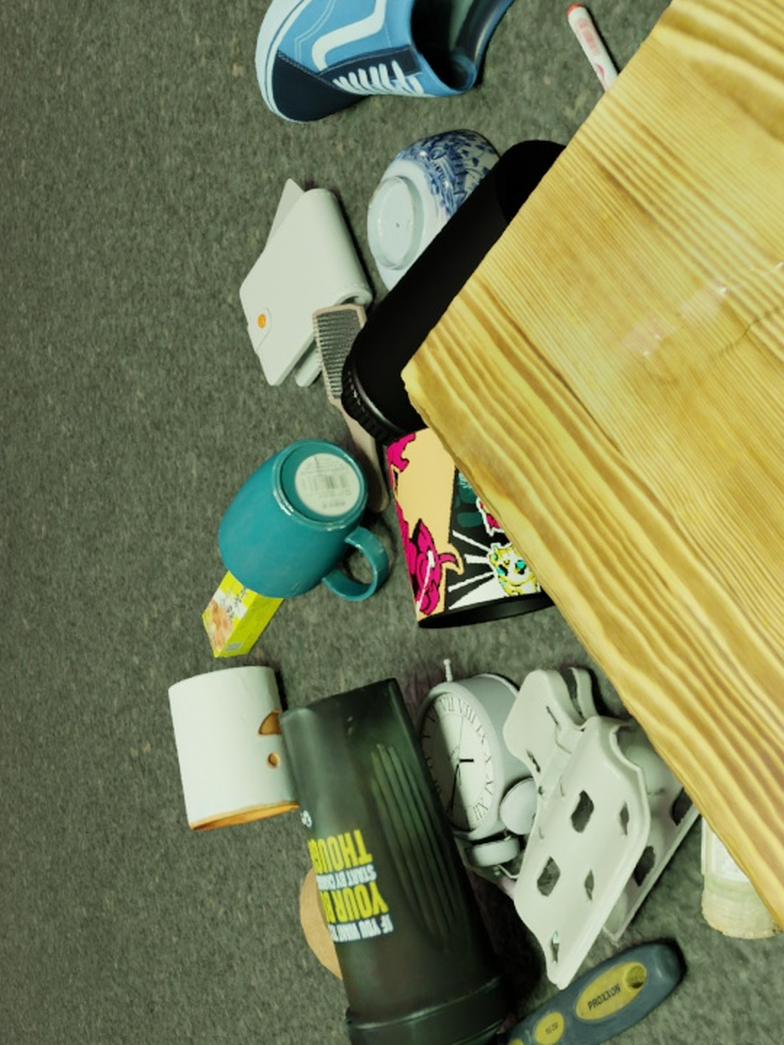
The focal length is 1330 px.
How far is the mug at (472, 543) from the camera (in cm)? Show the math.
Edges: (392, 442), (507, 618)
True size parallel to the image plane ≈ 11.5 cm
Size in pixels = sqrt((507 - 392)^2 + (618 - 442)^2) = 210 px
Depth = focal length * true size / size in pixels = 1330 * 11.5 / 210 = 72.8 cm
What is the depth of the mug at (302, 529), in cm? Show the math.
Edges: (218, 549), (385, 549)
True size parallel to the image plane ≈ 10.9 cm
Size in pixels = 385 - 218 = 167 px
Depth = focal length * true size / size in pixels = 1330 * 10.9 / 167 = 86.8 cm
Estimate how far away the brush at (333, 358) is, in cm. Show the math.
Edges: (347, 302), (372, 513)
True size parallel to the image plane ≈ 13.6 cm
Size in pixels = sqrt((372 - 347)^2 + (513 - 302)^2) = 212 px
Depth = focal length * true size / size in pixels = 1330 * 13.6 / 212 = 85.3 cm
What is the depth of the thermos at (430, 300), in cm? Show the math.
Edges: (533, 139), (380, 445)
True size parallel to the image plane ≈ 18.2 cm
Size in pixels = sqrt((533 - 380)^2 + (445 - 139)^2) = 342 px
Depth = focal length * true size / size in pixels = 1330 * 18.2 / 342 = 70.8 cm
